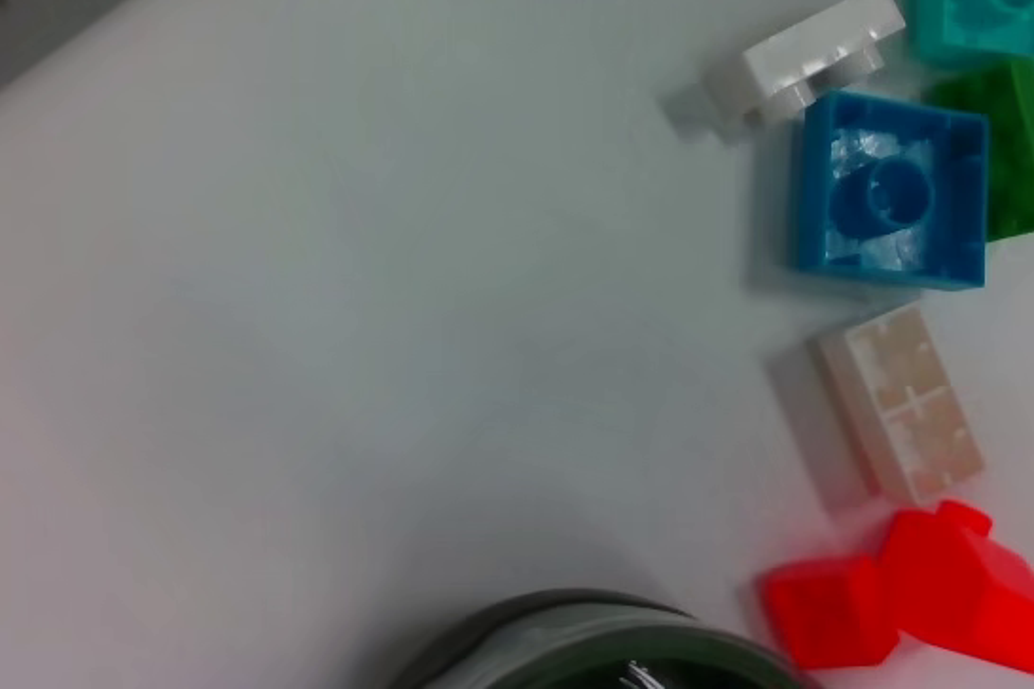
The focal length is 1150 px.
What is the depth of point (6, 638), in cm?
17.0
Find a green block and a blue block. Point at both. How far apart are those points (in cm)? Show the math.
Green block: at (1029, 186), depth: about 20.7 cm
Blue block: at (894, 173), depth: about 20.7 cm
Offset across the image: about 2.4 cm
Depth offset = 20.7 - 20.7 = 0.0 cm
Straight-line distance = sqrt(offset across the image^2 + depth offset^2) = sqrt(2.4^2 + 0.0^2) = 2.4 cm
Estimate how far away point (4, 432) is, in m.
0.174
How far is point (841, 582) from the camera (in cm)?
18.8
